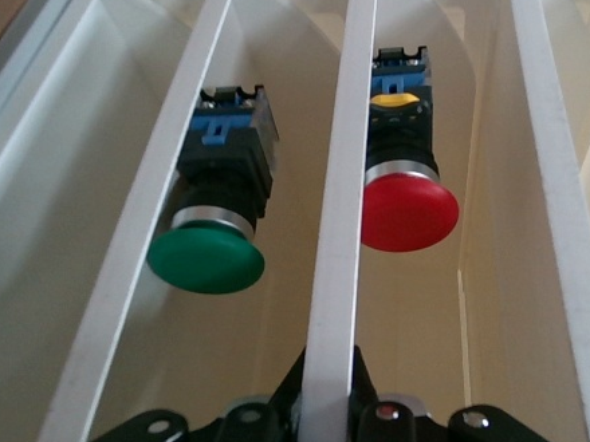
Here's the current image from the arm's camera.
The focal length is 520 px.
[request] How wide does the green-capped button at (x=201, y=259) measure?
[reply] Around 3.6 centimetres, I'd say.
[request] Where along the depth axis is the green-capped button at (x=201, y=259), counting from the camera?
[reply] Its depth is about 16.7 centimetres.
